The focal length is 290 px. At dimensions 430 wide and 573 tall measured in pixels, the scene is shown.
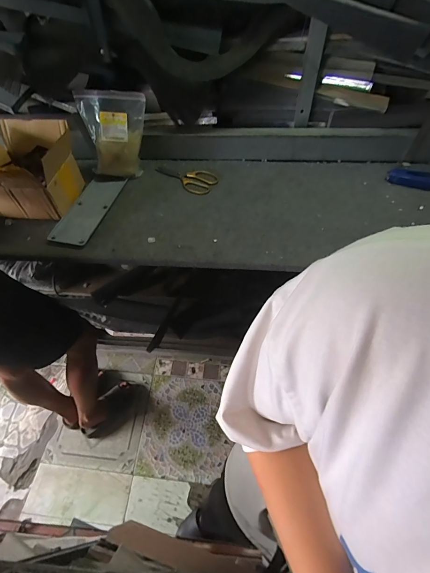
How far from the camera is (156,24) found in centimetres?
65.2

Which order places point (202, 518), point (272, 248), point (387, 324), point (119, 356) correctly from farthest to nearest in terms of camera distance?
point (119, 356) > point (202, 518) > point (272, 248) > point (387, 324)

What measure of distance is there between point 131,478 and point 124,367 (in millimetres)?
452

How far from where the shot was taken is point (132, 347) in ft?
4.58

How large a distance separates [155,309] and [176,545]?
0.77 meters

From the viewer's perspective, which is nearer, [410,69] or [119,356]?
[410,69]

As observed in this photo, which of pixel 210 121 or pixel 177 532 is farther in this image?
pixel 177 532

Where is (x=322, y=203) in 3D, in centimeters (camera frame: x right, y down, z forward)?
(27.2, -21.4, 75.0)

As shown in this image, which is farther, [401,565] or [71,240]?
[71,240]

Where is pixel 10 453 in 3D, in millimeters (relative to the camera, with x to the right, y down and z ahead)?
(-861, 694, 1228)

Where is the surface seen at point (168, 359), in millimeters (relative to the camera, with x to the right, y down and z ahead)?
(-229, 350, 1434)

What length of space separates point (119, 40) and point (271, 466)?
91.7 cm

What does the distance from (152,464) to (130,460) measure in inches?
3.70

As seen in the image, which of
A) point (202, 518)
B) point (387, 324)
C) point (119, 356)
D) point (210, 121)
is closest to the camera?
point (387, 324)

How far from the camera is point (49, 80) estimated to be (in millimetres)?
782

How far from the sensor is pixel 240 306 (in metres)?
1.09

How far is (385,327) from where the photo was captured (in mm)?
143

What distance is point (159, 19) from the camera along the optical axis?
65.1 cm

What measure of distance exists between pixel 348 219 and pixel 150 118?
675 millimetres

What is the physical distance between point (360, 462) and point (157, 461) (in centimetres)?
124.3

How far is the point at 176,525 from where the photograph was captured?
3.624ft

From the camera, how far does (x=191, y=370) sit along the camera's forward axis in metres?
1.43

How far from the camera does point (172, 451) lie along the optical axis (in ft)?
4.03
